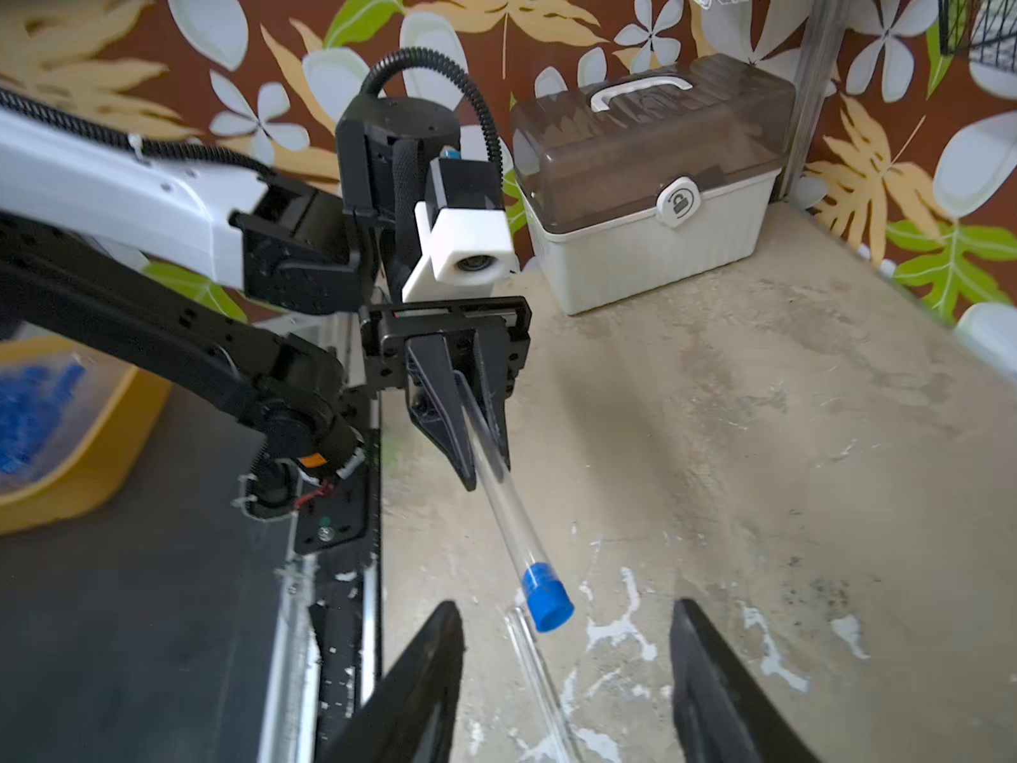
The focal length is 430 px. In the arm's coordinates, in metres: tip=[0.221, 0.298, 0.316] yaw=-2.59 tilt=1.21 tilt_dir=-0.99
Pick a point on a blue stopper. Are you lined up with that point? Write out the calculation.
Blue stopper: at (550, 608)
Going straight down, the gripper lands at: (589, 752)
Gap right in the picture: about -0.010 m
Gap up in the picture: about 0.022 m
Picture right, in the arm's axes = (cos(yaw), sin(yaw)) = (cos(-2.59), sin(-2.59)) = (-0.852, -0.524)
Picture up, in the arm's axes = (-sin(yaw), cos(yaw)) = (0.524, -0.852)
Move = gap right * picture right + gap up * picture up = -0.010 * (-0.852, -0.524) + 0.022 * (0.524, -0.852) = (0.020, -0.014) m
New position = tip + move = (0.221, 0.298) + (0.020, -0.014) = (0.241, 0.284) m
Length of the move = sqrt(0.020^2 + (-0.014)^2) = 0.024 m
Lined up (within 0.02 m)? 0.024 >= 0.02, so no
